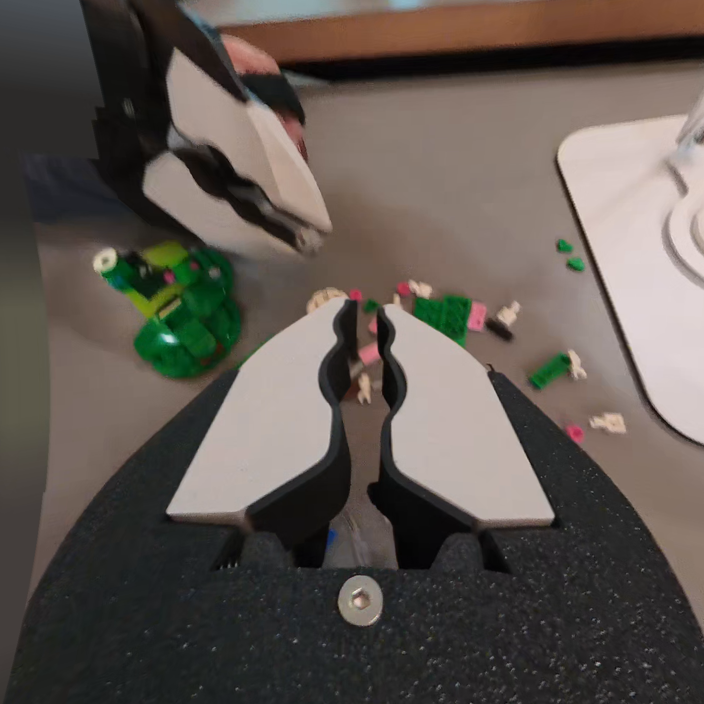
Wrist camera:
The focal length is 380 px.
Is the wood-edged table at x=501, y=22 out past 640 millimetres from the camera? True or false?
False
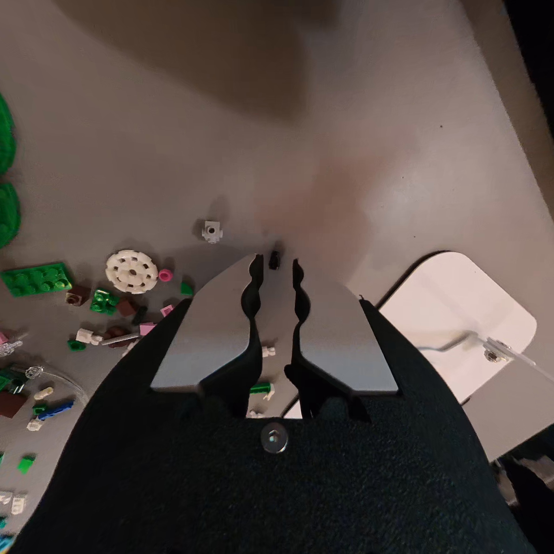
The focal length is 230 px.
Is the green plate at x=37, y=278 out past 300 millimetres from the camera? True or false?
False
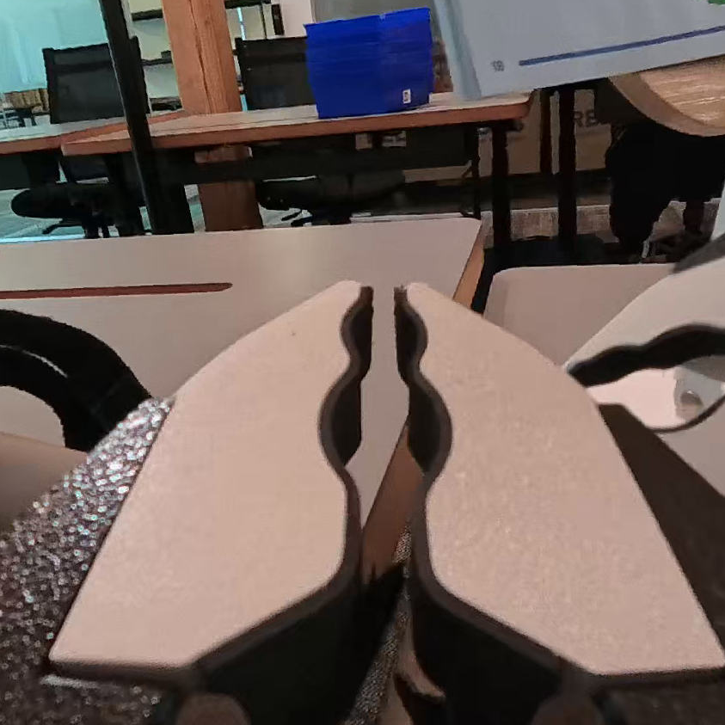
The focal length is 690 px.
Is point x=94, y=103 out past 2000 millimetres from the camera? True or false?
True
